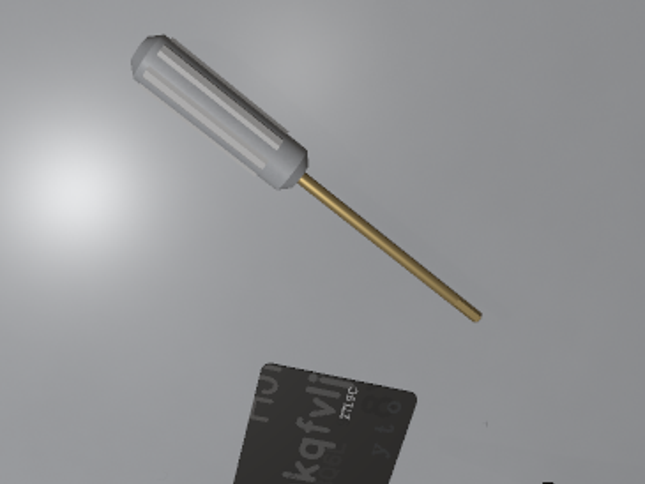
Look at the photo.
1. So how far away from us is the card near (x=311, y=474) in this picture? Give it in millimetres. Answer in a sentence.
It's 227 mm away.
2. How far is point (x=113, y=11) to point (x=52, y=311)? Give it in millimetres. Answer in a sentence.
They're about 91 mm apart.
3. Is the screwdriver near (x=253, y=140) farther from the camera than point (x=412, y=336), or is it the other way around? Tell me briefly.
Point (x=412, y=336).
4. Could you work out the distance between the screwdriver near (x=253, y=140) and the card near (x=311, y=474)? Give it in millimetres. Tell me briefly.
Estimated: 119 mm.
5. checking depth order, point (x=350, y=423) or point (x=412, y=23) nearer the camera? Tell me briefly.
Point (x=412, y=23), by the look of it.
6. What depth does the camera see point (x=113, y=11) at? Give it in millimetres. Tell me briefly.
184 mm or so.
